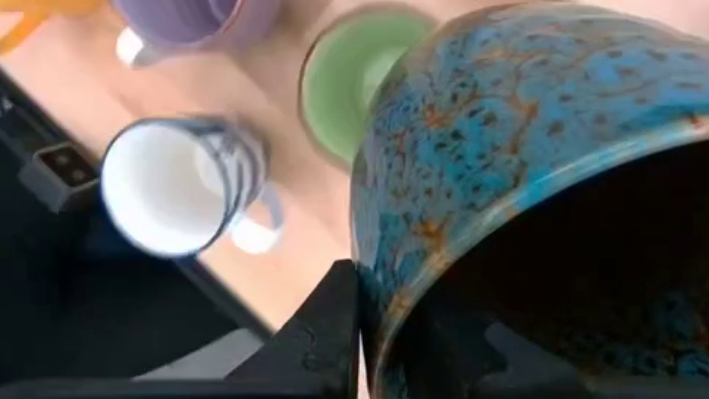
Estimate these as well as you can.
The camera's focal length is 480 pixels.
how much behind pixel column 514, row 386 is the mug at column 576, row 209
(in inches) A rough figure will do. 4 inches
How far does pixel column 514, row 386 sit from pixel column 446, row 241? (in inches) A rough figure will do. 1 inch
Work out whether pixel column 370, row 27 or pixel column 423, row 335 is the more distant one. pixel column 370, row 27
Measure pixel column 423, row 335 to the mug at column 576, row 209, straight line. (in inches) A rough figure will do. 4 inches
